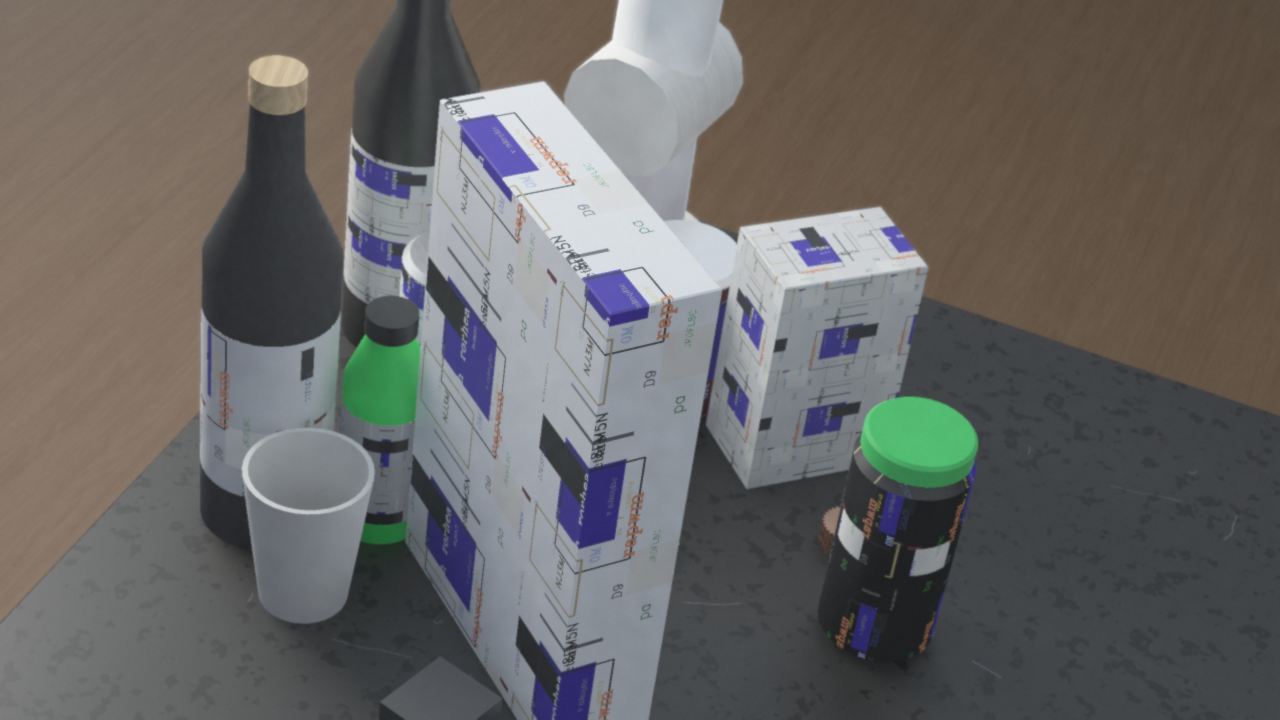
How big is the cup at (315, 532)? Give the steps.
Real size ≈ 10.8 cm
Endpoints: (302, 428), (327, 618)
Apparent size = √((327 − 302)² + (618 − 428)²) = 192 px
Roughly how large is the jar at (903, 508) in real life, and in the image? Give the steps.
Real size ≈ 15.6 cm
Endpoints: (870, 659), (928, 399)
Apparent size = √((928 − 870)² + (659 − 399)²) = 266 px
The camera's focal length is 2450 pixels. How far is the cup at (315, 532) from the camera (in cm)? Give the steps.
Distance = focal length × real size / apparent size = 2450 × 10.8 / 192 = 137.8 cm
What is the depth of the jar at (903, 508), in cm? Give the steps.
Distance = focal length × real size / apparent size = 2450 × 15.6 / 266 = 143.7 cm
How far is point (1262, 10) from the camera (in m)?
3.40
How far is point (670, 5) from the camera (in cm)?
150.0
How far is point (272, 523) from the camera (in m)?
1.32
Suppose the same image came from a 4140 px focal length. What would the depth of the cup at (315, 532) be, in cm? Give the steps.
Distance = focal length × real size / apparent size = 4140 × 10.8 / 192 = 232.9 cm
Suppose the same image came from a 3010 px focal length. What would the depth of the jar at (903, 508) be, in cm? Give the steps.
Distance = focal length × real size / apparent size = 3010 × 15.6 / 266 = 176.5 cm
